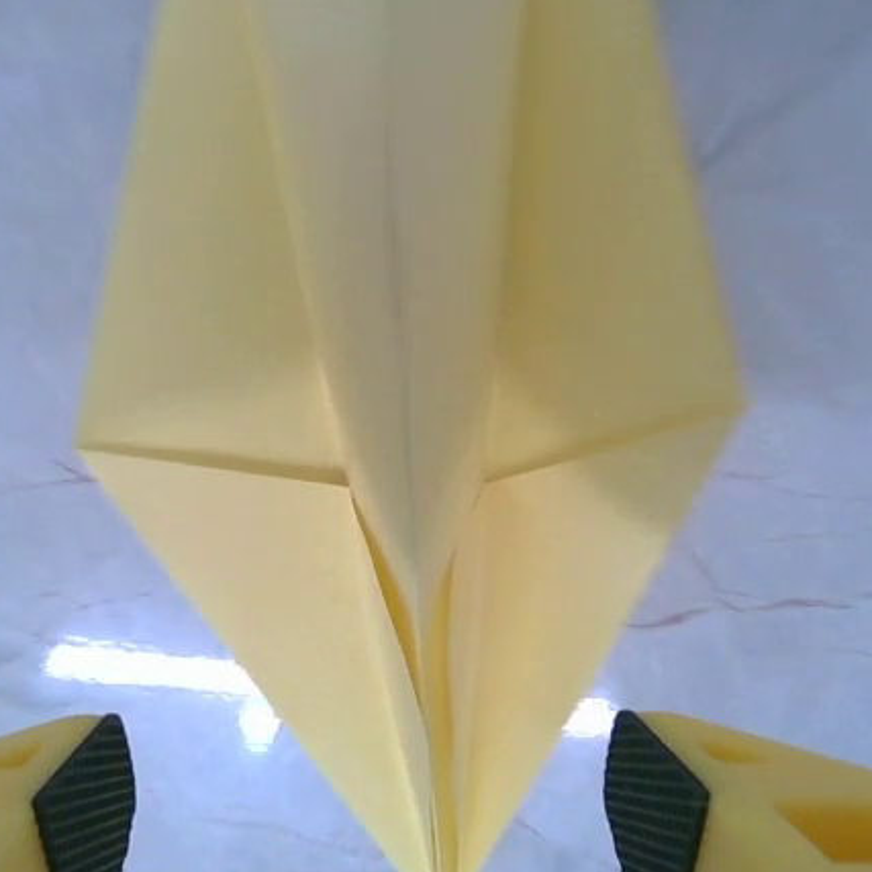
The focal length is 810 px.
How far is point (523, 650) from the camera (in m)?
0.166
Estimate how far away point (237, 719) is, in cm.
17.9
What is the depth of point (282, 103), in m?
0.153
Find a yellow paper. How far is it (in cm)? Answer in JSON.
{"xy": [413, 407], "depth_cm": 15.9}
